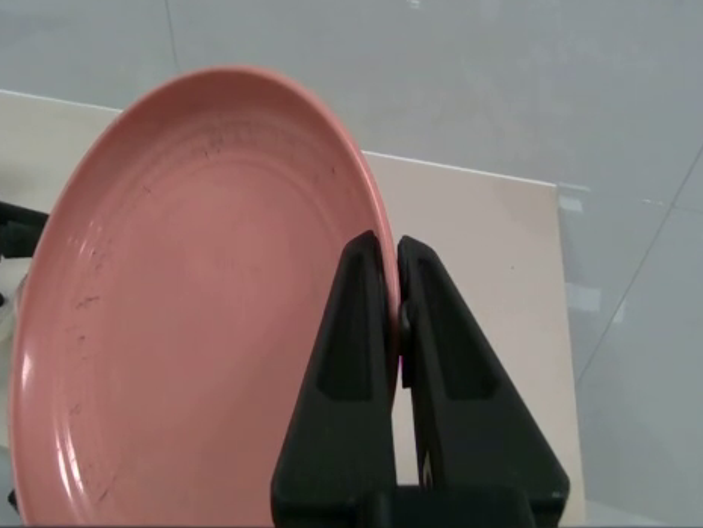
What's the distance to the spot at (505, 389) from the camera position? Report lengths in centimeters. 7.8cm
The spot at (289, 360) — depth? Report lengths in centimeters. 14.0cm
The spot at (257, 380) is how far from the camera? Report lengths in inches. 5.7in
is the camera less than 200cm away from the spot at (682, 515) yes
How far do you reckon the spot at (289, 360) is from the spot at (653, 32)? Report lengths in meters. 0.620m
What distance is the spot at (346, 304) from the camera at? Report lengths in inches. 3.7in
